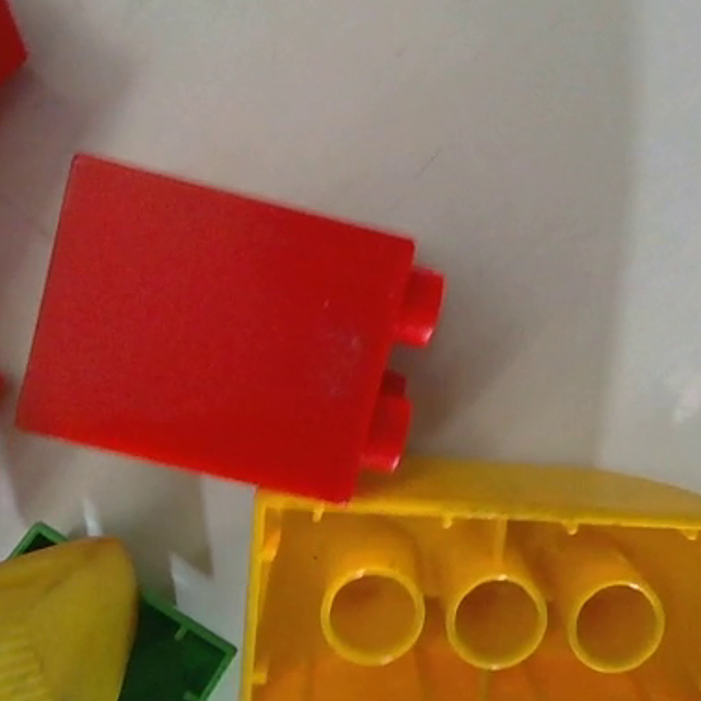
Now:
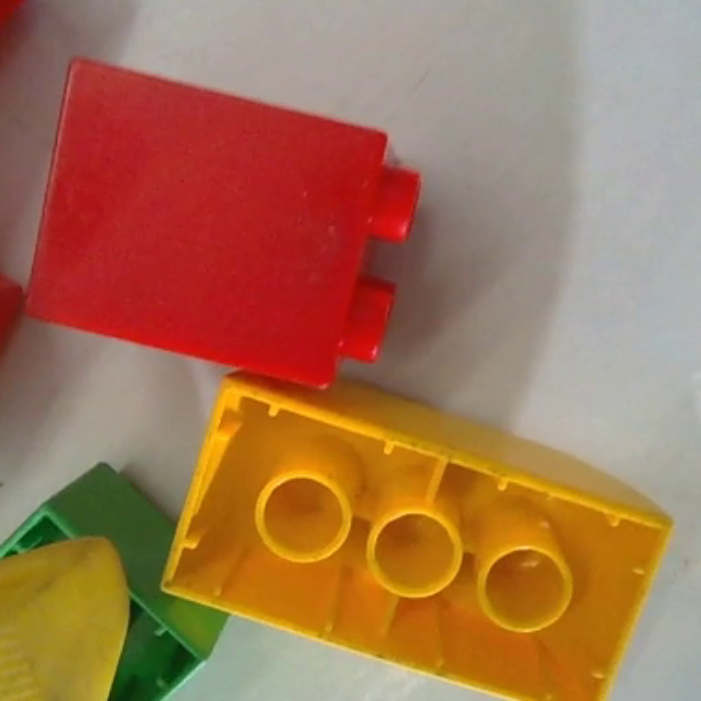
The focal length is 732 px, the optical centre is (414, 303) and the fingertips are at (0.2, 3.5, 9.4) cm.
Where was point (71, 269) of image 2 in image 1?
[70, 385]
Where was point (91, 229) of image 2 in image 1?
[93, 339]
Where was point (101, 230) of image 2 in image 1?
[103, 341]
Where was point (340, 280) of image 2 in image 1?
[362, 393]
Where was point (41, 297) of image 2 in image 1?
[37, 413]
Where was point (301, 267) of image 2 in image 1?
[321, 380]
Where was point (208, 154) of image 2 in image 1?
[221, 260]
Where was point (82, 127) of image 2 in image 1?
[83, 227]
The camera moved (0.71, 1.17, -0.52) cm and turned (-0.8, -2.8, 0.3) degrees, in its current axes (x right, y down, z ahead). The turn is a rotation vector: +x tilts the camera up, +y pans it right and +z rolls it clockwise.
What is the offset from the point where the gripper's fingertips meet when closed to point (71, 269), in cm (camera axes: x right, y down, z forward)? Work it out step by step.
In image 1: (70, 385)
Lens distortion: small
Without the rotation = (70, 385) rotated by (0.8, 2.8, -0.3) degrees = (114, 375)
Shift in y = 375 − 269 = 106 px
Pixels from centre = 375 − 303 = 72 px
Depth = (focal length × move down − pixels from centre × move ahead) / shift = (732 × 1.17 − 72 × (-0.52)) / 106 = (856.44 − (-37.44)) / 106 = 893.88 / 106 = 8.4 cm
Right of the camera = (x − centre x) × depth / focal length = (71 − 414) × 8.4 / 732 = -3.9 cm
Down from the camera = (y − centre y) × depth / focal length = (269 − 303) × 8.4 / 732 = -0.4 cm
From the fingertips = (right, down, depth) − fingertips = (-3.9, -0.4, 8.4) − (0.2, 3.5, 9.4) = (-4.1, -3.9, -1.0) cm
If I closed now, would that point be between the fingertips? no
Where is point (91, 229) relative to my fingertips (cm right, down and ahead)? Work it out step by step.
In image 1: (93, 339)
Lens distortion: small
Without the rotation = (93, 339) rotated by (0.8, 2.8, -0.3) degrees = (135, 330)
Shift in y = 330 − 229 = 101 px
Pixels from centre = 330 − 303 = 27 px
Depth = (focal length × move down − pixels from centre × move ahead) / shift = (732 × 1.17 − 27 × (-0.52)) / 101 = (856.44 − (-14.04)) / 101 = 870.48 / 101 = 8.6 cm
Right of the camera = (x − centre x) × depth / focal length = (91 − 414) × 8.6 / 732 = -3.8 cm
Down from the camera = (y − centre y) × depth / focal length = (229 − 303) × 8.6 / 732 = -0.9 cm
From the fingertips = (right, down, depth) − fingertips = (-3.8, -0.9, 8.6) − (0.2, 3.5, 9.4) = (-4.0, -4.4, -0.8) cm
If I closed now, would that point be between the fingertips? no
